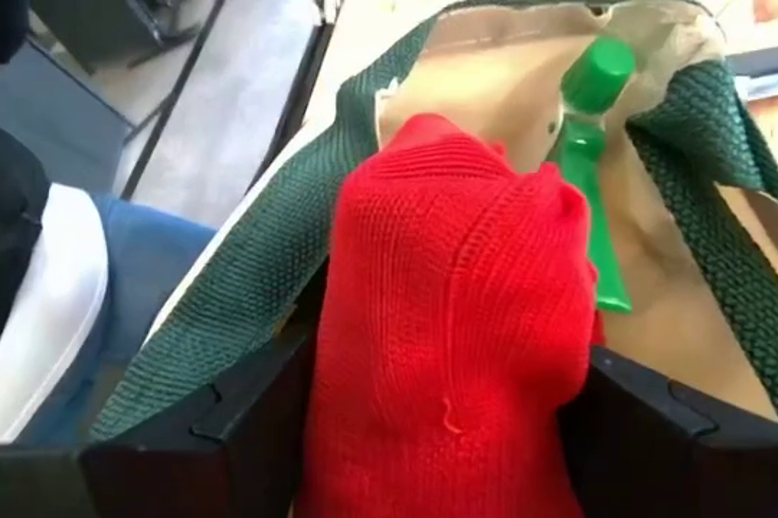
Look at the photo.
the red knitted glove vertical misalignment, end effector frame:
1.9 centimeters up.
